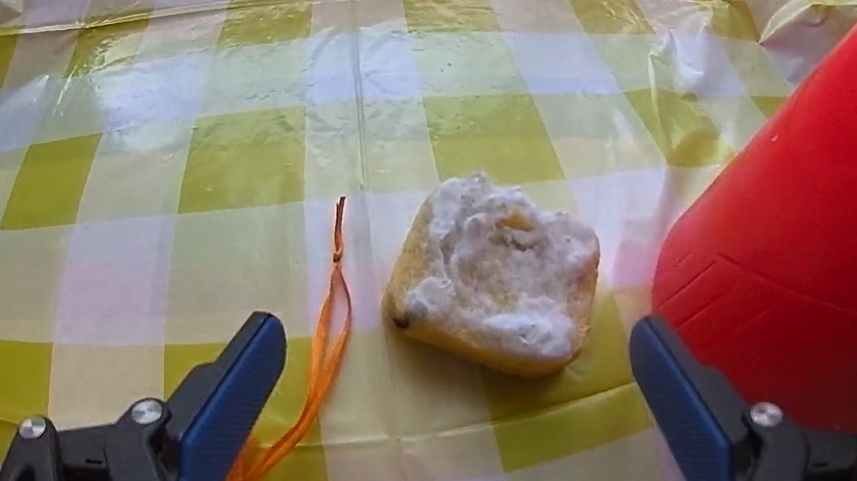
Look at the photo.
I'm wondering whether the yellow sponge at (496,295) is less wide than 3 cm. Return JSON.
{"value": false}

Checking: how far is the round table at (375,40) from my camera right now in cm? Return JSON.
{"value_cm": 24.3}

